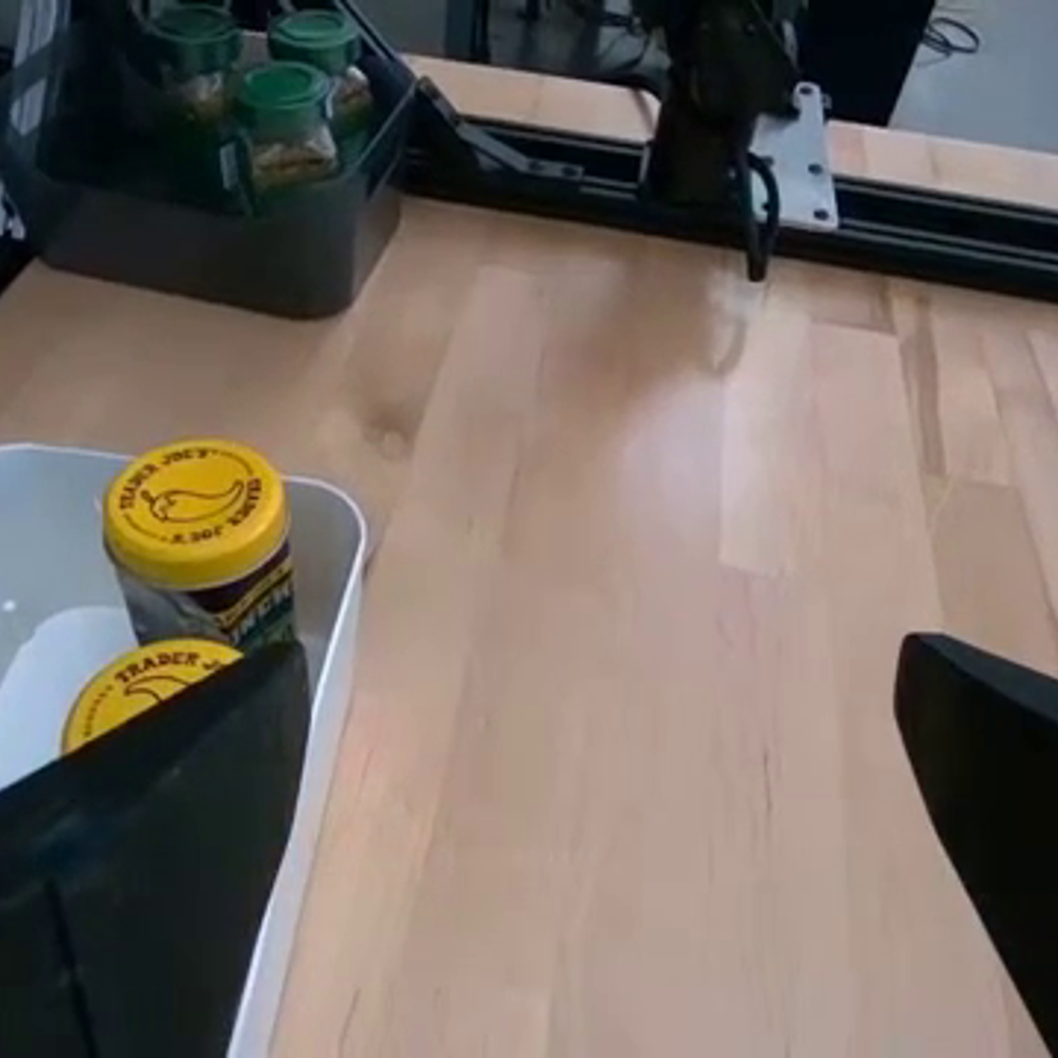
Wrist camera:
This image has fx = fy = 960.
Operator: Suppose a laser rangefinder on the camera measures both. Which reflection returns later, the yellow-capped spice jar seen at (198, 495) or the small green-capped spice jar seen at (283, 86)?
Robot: The small green-capped spice jar.
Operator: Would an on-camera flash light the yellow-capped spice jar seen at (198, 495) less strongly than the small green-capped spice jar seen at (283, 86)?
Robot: No.
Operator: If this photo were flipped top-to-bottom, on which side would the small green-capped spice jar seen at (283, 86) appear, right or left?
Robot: Left.
